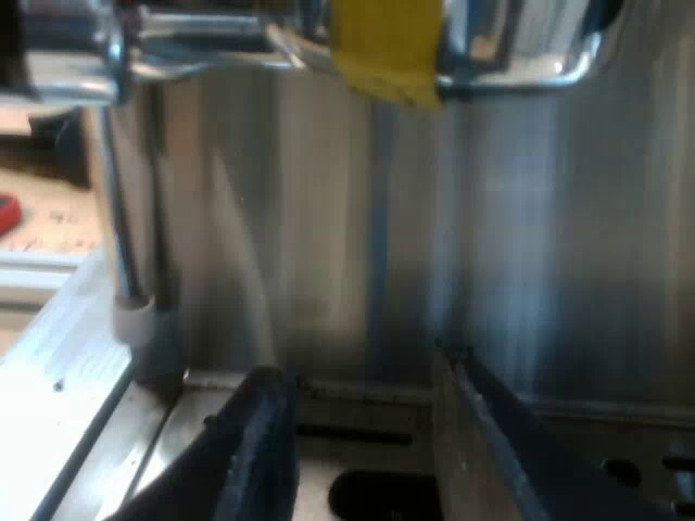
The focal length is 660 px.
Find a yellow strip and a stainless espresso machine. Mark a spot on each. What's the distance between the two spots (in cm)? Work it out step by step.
Yellow strip: at (384, 40), depth: about 10.7 cm
Stainless espresso machine: at (416, 206), depth: about 19.0 cm
Gap across the image: about 2.2 cm
Depth gap = 19.0 - 10.7 = 8.3 cm
Straight-line distance = sqrt(gap across the image^2 + depth gap^2) = sqrt(2.2^2 + 8.3^2) = 8.6 cm
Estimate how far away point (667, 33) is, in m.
0.166
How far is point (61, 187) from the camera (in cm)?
45.9
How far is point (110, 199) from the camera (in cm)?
19.0
